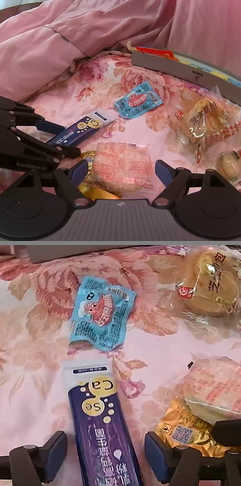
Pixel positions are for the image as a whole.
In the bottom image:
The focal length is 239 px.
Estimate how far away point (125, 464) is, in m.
0.128
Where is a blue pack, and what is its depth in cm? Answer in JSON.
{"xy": [101, 317], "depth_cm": 23.9}
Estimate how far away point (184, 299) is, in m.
0.237
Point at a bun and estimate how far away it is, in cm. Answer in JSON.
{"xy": [214, 286], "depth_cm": 21.9}
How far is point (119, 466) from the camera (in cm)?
12.8
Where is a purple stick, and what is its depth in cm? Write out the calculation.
Position in the image: (103, 432)
Opposite edges: (75, 437), (126, 428)
Size in pixels = √((126 - 75)² + (437 - 428)²) = 52 px
Real size ≈ 3.2 cm
Distance = focal length · real size / size in pixels = 239 · 3.2 / 52 = 14.7 cm
